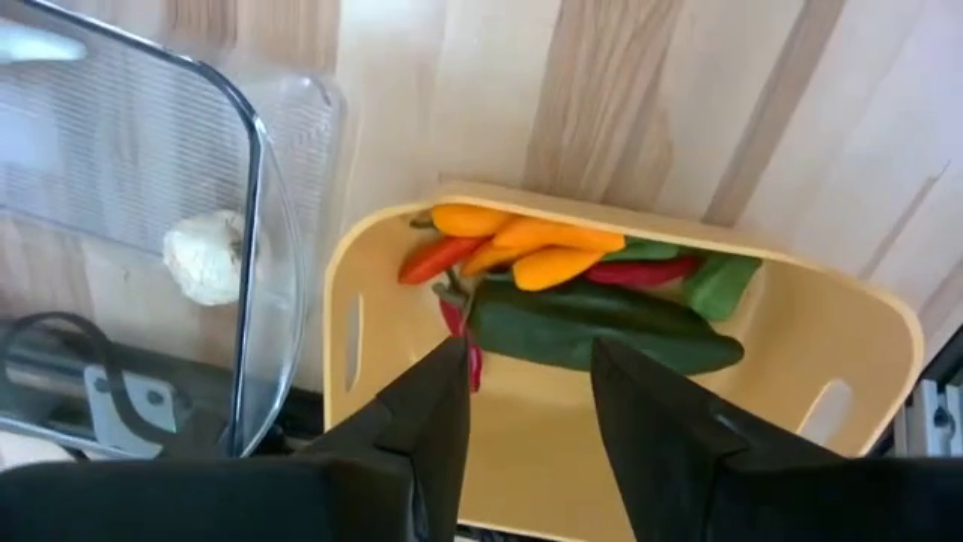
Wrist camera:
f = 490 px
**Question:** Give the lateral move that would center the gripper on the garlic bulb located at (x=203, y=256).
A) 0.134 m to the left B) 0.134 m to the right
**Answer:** A

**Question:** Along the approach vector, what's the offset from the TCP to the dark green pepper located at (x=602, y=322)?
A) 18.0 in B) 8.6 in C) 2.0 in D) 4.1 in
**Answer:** D

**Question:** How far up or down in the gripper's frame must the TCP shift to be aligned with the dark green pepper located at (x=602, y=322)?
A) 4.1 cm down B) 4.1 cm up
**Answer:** A

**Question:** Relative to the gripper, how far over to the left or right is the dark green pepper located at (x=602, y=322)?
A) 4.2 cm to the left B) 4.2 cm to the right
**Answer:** B

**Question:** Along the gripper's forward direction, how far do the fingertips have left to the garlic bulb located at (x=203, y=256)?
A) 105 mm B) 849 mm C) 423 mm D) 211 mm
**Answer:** A

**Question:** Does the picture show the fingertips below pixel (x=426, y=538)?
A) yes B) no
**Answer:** B

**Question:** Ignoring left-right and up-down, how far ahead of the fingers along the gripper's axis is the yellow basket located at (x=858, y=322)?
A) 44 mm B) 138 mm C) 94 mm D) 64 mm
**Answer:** D

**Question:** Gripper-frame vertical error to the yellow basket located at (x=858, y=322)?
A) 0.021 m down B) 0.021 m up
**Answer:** A

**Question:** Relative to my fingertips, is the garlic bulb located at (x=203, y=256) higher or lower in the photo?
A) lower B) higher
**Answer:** B

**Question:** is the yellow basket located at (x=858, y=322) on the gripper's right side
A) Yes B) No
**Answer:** A

